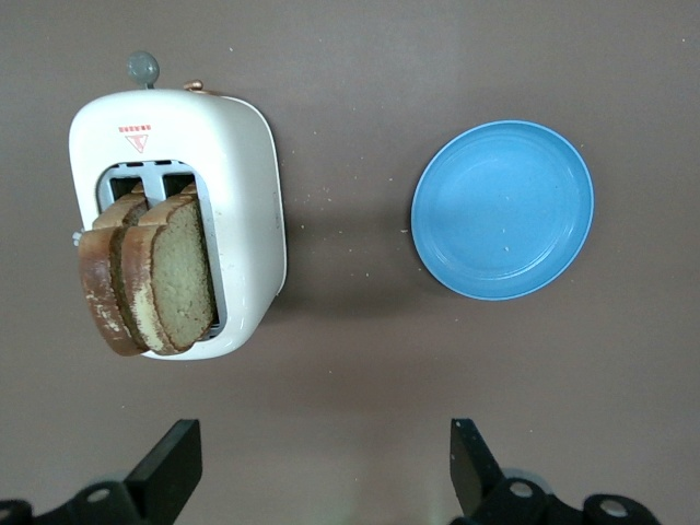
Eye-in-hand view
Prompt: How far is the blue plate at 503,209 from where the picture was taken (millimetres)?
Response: Around 478mm.

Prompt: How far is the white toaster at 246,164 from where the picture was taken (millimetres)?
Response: Around 346mm.

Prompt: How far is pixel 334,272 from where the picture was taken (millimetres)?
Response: Around 509mm.

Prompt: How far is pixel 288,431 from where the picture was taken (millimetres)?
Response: Around 581mm.

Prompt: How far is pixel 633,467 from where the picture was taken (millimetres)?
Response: Around 592mm.

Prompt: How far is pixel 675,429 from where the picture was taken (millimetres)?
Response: Around 571mm.

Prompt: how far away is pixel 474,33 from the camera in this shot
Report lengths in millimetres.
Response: Around 429mm.

